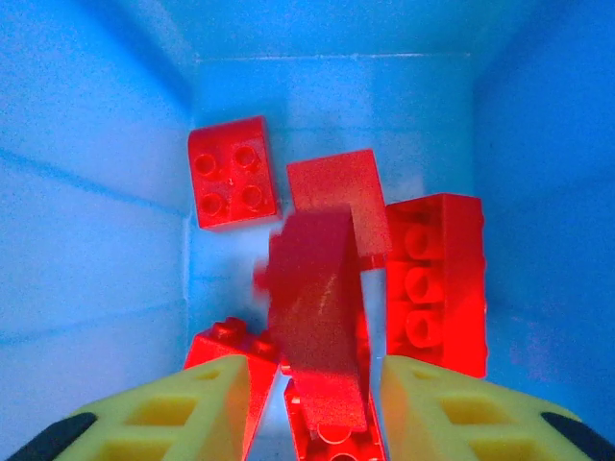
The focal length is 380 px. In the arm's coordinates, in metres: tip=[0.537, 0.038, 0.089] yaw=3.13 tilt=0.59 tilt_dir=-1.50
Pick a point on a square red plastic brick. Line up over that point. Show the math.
Square red plastic brick: pixel (227, 154)
Going straight down, the gripper lands at: (315, 368)
Error right in the picture ≈ -0.036 m
Error up in the picture ≈ 0.074 m
Picture right, in the arm's axes = (cos(yaw), sin(yaw)) = (cos(3.13), sin(3.13)) = (-1.000, 0.012)
Picture up, in the arm's axes = (-sin(yaw), cos(yaw)) = (-0.012, -1.000)
Move = error right * picture right + error up * picture up = -0.036 * (-1.000, 0.012) + 0.074 * (-0.012, -1.000) = (0.035, -0.074) m
New position = tip + move = (0.537, 0.038) + (0.035, -0.074) = (0.572, -0.036) m
Distance to move = sqrt(0.035^2 + (-0.074)^2) = 0.082 m
Lined up before moving (within 0.02 m)? 0.082 >= 0.02, so no
